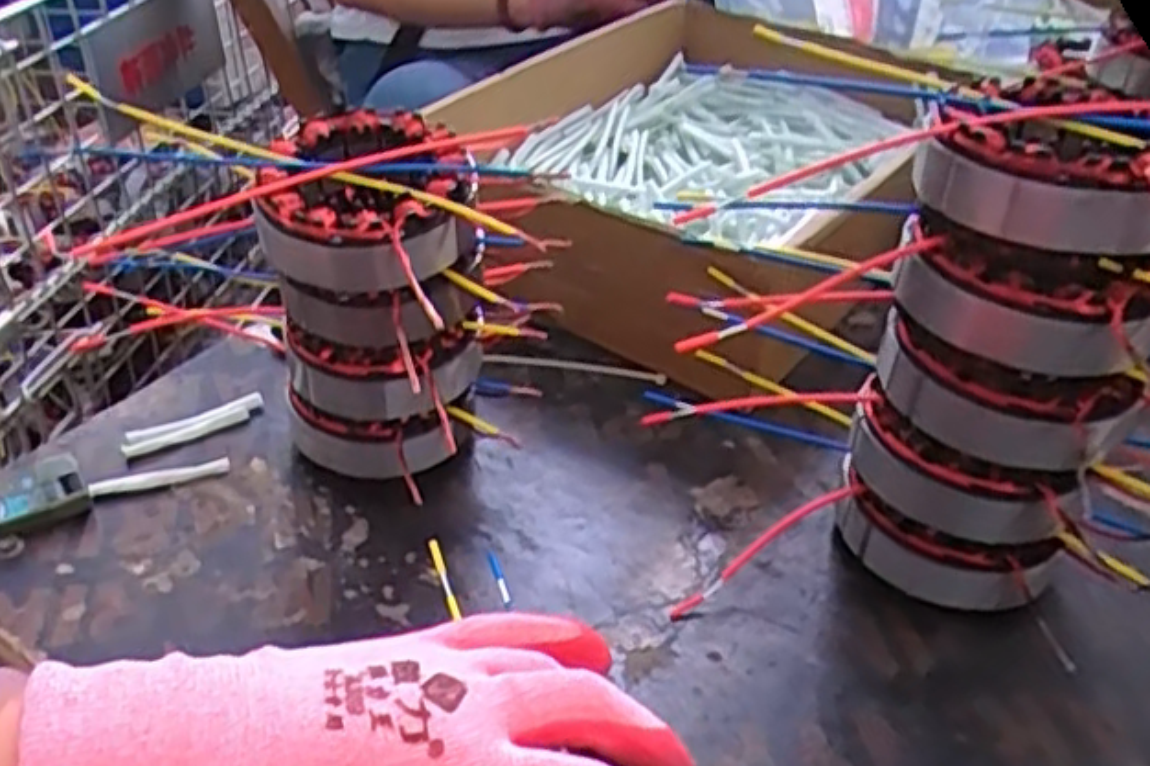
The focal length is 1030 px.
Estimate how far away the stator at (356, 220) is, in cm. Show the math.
Edge pixels: (255, 202), (471, 202)
True span ≈ 8.6 cm
Span in the image = 471 - 255 = 216 px
Distance = focal length * true span / span in the image = 1030 * 8.6 / 216 = 41.0 cm
